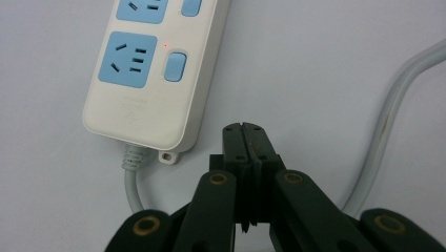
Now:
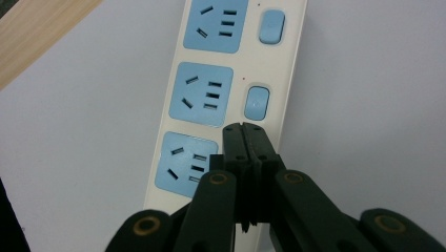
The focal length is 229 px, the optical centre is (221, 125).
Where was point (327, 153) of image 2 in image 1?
[259, 61]
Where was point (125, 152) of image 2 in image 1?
[78, 72]
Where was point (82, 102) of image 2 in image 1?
[40, 29]
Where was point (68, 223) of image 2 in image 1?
[14, 144]
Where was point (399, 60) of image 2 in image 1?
out of view
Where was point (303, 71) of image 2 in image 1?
out of view
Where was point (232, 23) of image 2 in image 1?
out of view
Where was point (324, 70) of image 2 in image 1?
out of view
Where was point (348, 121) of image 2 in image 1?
[277, 33]
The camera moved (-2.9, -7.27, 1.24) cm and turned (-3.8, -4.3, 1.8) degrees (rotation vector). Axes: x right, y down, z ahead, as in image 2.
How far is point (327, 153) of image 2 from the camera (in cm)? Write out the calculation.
In image 1: (259, 61)
Lens distortion: small
Corrected for the turn = (259, 61) rotated by (3.8, 4.3, -1.8) degrees = (276, 42)
Parallax in y = 42 − 153 = -111 px
Pixels from centre = 42 − 125 = -83 px
Depth = (focal length × move down − pixels from centre × move ahead) ÷ parallax = (229 × (-7.27) − (-83) × 1.24) ÷ (-111) = (-1664.83 − (-102.92)) ÷ (-111) = -1561.91 ÷ (-111) = 14.1 cm
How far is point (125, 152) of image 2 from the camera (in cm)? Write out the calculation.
In image 1: (78, 72)
Lens distortion: small
Corrected for the turn = (78, 72) rotated by (3.8, 4.3, -1.8) degrees = (97, 63)
Parallax in y = 63 − 152 = -89 px
Pixels from centre = 63 − 125 = -62 px
Depth = (focal length × move down − pixels from centre × move ahead) ÷ parallax = (229 × (-7.27) − (-62) × 1.24) ÷ (-89) = (-1664.83 − (-76.88)) ÷ (-89) = -1587.95 ÷ (-89) = 17.8 cm
